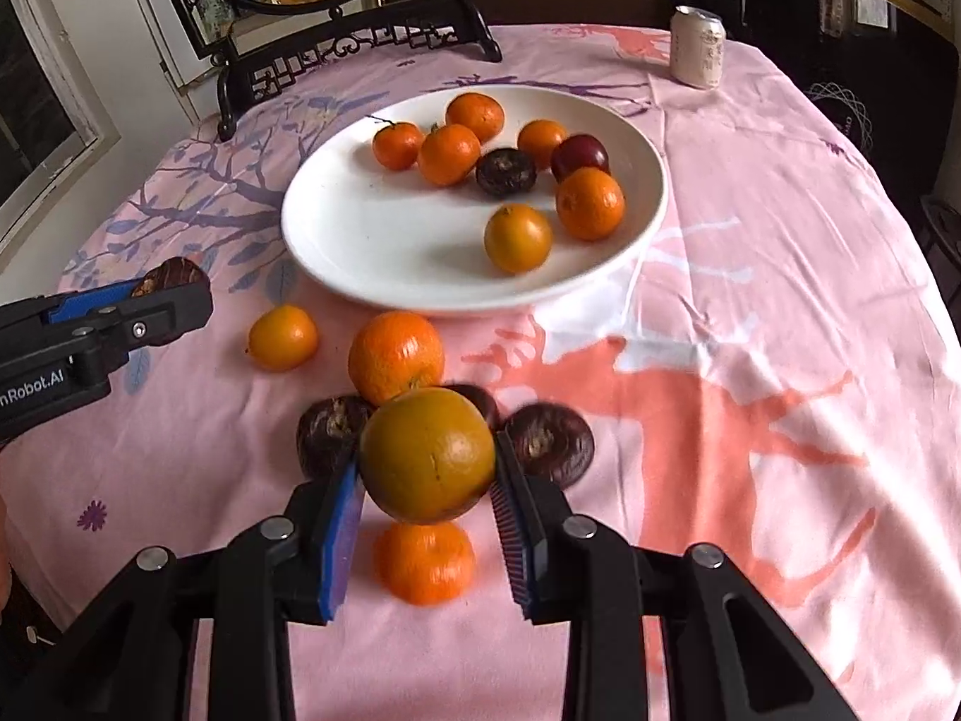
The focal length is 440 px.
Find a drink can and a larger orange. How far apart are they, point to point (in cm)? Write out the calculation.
Drink can: pixel (696, 29), depth ≈ 30.7 cm
Larger orange: pixel (399, 351), depth ≈ 18.7 cm
Offset in the image plane ≈ 44.4 cm
Depth offset = 30.7 − 18.7 = 12.0 cm
Total distance = √(offset in the image plane² + depth offset²) = √(44.4² + 12.0²) = 46.0 cm
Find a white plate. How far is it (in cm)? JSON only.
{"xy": [391, 239], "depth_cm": 27.7}
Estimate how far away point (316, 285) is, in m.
0.275
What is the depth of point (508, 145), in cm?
31.8
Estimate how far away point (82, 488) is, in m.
0.212
